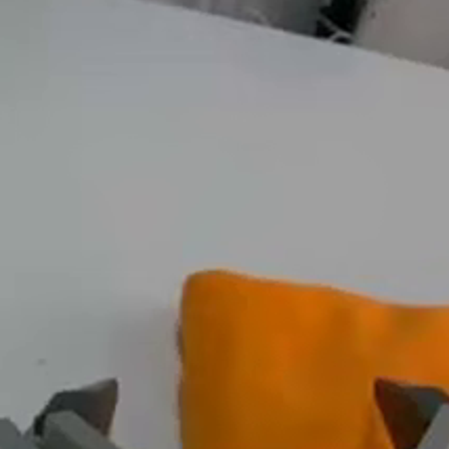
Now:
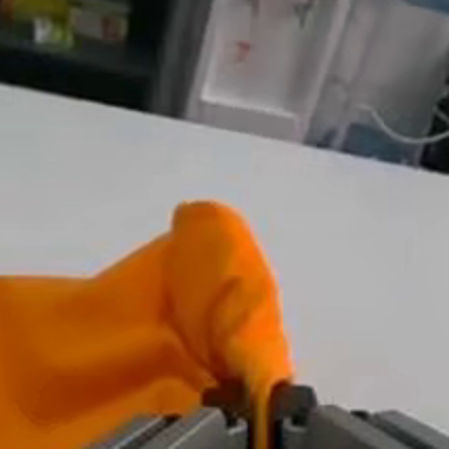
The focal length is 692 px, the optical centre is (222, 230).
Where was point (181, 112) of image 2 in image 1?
hidden
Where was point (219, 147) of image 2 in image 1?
[157, 18]
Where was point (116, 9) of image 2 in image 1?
out of view
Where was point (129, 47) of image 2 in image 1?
out of view
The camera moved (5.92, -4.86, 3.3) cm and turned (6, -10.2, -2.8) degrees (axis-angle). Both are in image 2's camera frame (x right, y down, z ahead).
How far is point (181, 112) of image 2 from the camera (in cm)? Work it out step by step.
In image 1: hidden, so can't triangulate
Estimated depth ≈ 160.6 cm
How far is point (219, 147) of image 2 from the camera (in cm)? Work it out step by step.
In image 1: (157, 18)
Lens distortion: small
Corrected for the turn = (157, 18) rotated by (-6, 10.2, 2.8) degrees = (289, 95)
Disparity in x = 289 - 219 = 70 px
Pixels from centre = 289 - 222 = 67 px
Depth = (focal length * move right - pixels from centre * move ahead) / disparity = (692 * 5.92 - 67 * 3.3) / 70 = (4096.64 - 221.1) / 70 = 3875.54 / 70 = 55.4 cm
